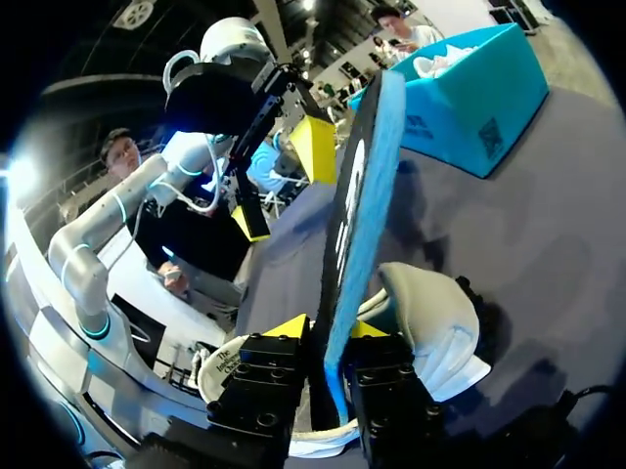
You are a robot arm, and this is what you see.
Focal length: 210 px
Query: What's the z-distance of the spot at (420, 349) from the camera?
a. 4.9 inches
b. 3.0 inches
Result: b
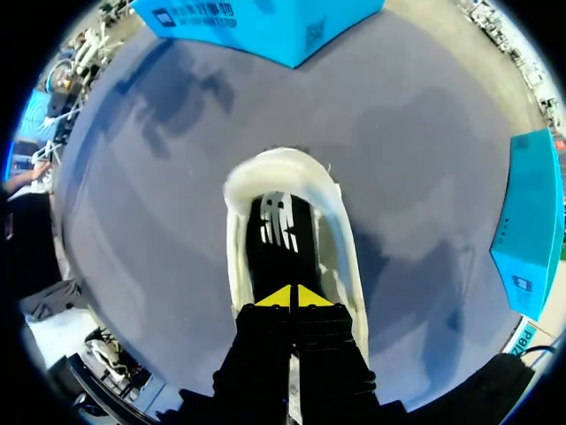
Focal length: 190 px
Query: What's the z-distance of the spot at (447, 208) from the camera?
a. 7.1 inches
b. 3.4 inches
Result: a
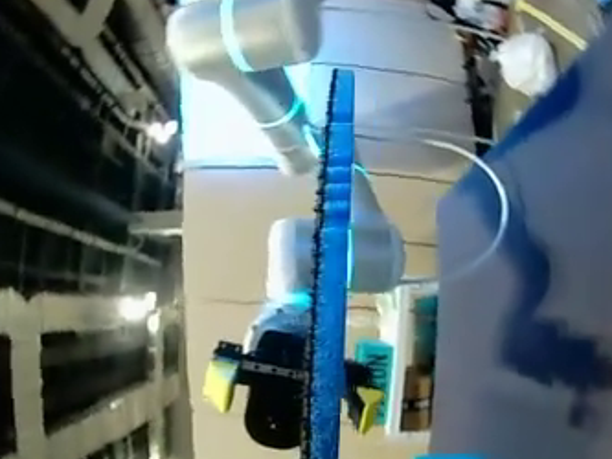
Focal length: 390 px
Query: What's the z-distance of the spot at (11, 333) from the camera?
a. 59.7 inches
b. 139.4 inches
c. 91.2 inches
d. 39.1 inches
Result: b
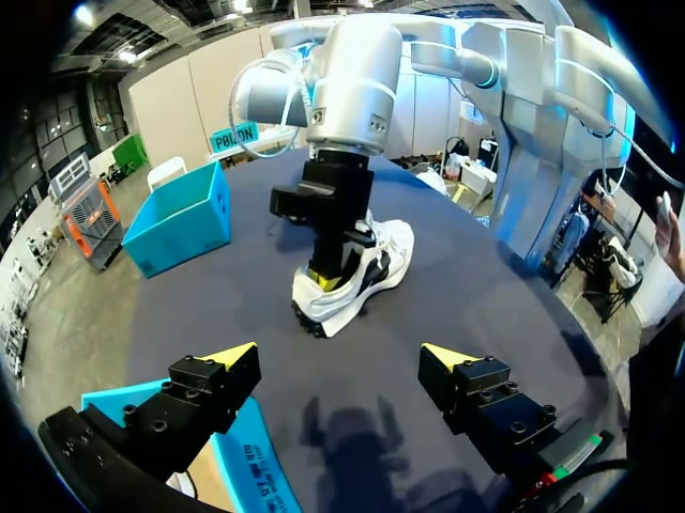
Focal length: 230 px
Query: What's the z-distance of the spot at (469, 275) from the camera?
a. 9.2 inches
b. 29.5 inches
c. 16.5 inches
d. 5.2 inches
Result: c
